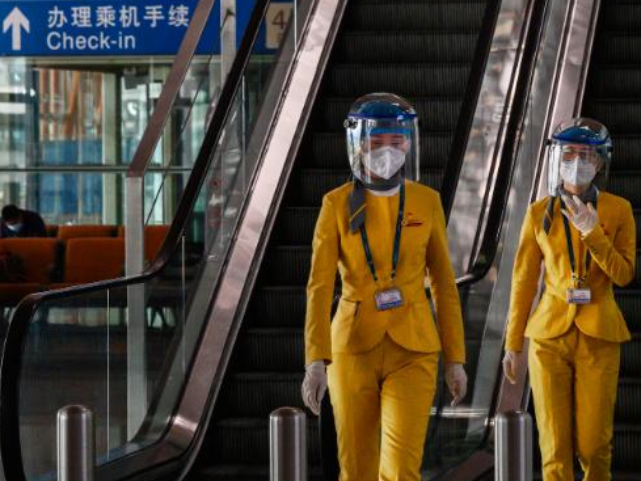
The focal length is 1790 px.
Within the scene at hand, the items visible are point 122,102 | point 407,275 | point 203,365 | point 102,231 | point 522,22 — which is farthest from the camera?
point 122,102

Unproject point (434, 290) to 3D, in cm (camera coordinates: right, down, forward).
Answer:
(41, 18, 636)

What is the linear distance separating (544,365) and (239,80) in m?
3.73

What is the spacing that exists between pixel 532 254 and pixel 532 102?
3.24m

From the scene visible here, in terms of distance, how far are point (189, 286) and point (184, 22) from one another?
949cm

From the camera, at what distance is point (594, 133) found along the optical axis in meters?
7.17

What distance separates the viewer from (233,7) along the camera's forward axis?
440 inches

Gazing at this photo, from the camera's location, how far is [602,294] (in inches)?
278

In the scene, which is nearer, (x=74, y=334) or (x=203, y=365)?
(x=74, y=334)

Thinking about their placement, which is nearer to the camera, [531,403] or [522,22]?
[531,403]

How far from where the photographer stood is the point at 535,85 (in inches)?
408

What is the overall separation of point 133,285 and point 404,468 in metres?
2.65

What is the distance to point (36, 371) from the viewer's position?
7528 mm

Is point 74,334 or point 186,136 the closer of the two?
point 74,334

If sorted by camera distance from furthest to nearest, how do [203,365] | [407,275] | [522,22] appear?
[522,22] > [203,365] > [407,275]

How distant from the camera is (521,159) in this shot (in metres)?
9.81

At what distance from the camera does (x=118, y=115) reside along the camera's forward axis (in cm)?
2671

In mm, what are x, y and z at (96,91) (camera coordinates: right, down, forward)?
(-3376, -2250, 26873)

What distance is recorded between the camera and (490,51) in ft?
33.1

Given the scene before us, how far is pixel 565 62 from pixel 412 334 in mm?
5512

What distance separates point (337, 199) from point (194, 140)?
3.91 metres

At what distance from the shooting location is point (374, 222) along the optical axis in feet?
20.5

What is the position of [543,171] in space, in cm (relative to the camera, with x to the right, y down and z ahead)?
(126, -39, 1011)
